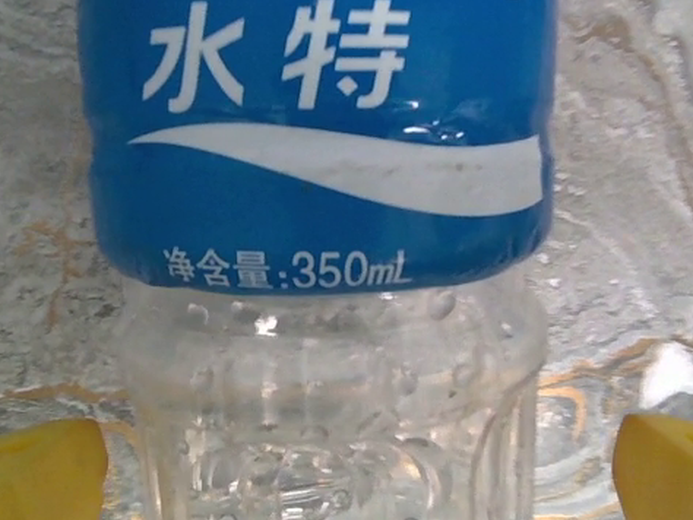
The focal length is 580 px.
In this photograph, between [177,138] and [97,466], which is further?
[97,466]

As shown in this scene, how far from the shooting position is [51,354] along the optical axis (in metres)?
0.11

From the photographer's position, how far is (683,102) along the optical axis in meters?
0.14

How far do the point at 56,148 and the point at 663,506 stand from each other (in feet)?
0.38

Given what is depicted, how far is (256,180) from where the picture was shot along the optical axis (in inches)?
2.35

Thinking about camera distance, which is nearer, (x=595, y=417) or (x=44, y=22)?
(x=44, y=22)

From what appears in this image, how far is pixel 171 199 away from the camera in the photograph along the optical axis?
62mm

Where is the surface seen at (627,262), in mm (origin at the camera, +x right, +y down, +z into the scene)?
(71, 1, 143)

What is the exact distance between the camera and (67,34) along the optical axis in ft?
0.33

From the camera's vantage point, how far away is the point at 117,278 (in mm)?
111

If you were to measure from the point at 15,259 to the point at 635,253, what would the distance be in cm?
13.9

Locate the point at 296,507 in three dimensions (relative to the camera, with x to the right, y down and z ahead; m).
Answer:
(-0.011, 0.055, 0.130)

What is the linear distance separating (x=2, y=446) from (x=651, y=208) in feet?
0.47

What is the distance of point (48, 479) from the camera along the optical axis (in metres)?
0.08

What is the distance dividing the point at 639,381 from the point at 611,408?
0.41 inches

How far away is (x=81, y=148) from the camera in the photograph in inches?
4.14
